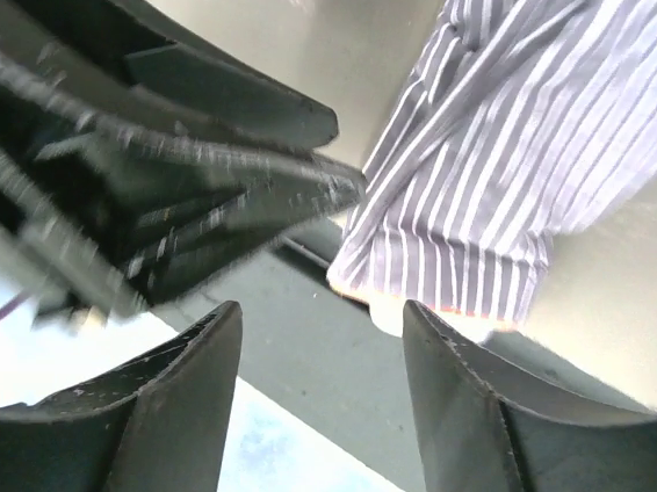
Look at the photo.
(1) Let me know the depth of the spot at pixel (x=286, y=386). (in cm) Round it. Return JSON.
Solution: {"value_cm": 31}
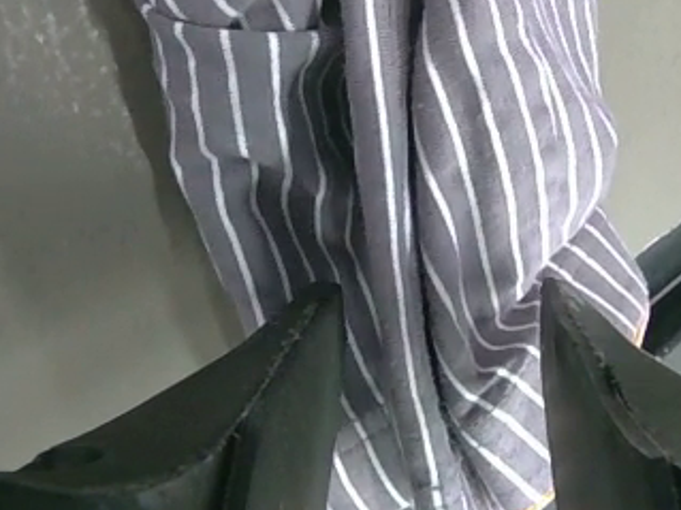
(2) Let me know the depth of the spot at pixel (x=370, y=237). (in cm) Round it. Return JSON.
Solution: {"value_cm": 13}
